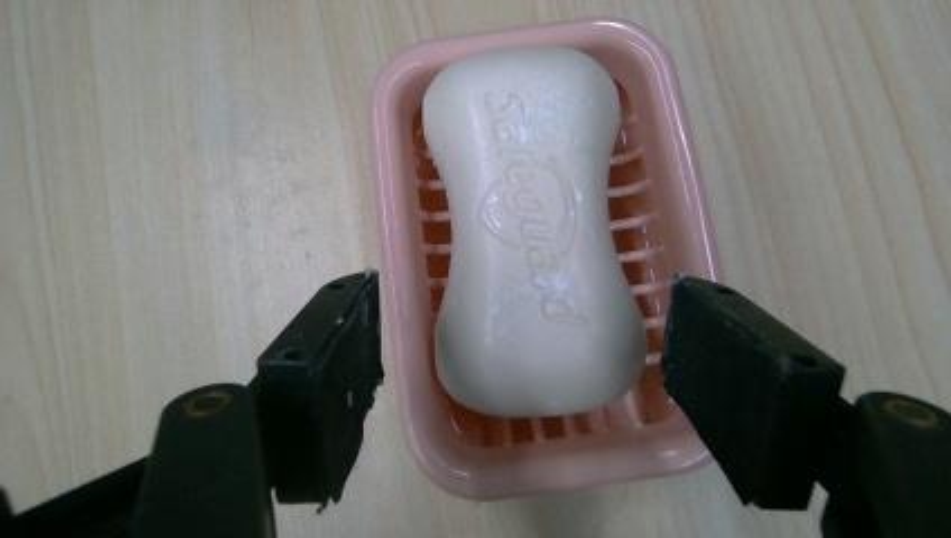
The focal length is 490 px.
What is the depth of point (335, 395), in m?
0.073
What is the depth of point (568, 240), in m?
0.110
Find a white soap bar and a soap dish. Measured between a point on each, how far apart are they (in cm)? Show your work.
White soap bar: pixel (539, 326), depth: about 10.8 cm
Soap dish: pixel (490, 456), depth: about 12.2 cm
Difference across the image: about 3.6 cm
Depth difference = 12.2 - 10.8 = 1.4 cm
Total distance = sqrt(difference across the image^2 + depth difference^2) = sqrt(3.6^2 + 1.4^2) = 3.9 cm
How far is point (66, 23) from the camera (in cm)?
17.9
